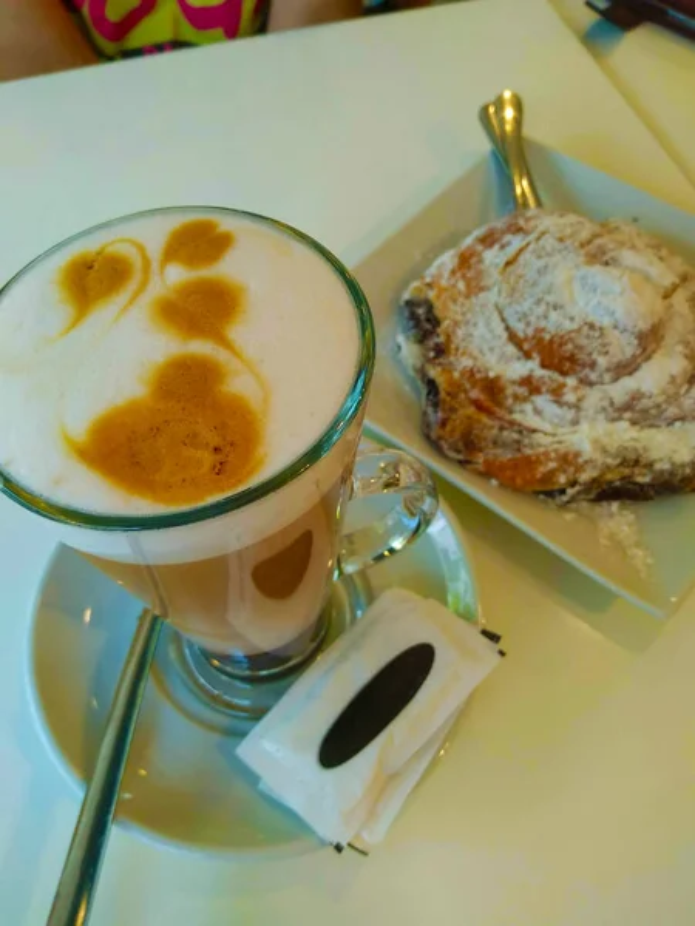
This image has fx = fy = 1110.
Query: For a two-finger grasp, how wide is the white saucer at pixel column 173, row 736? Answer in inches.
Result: 5.3 inches.
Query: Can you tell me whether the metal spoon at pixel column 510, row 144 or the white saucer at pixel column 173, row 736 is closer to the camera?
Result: The white saucer.
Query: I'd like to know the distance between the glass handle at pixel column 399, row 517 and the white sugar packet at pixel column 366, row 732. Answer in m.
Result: 0.070 meters.
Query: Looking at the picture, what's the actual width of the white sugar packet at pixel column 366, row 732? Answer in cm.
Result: 4.3 centimeters.
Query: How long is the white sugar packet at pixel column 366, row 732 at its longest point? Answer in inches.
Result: 2.8 inches.
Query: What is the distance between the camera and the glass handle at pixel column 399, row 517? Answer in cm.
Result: 34.8 centimeters.
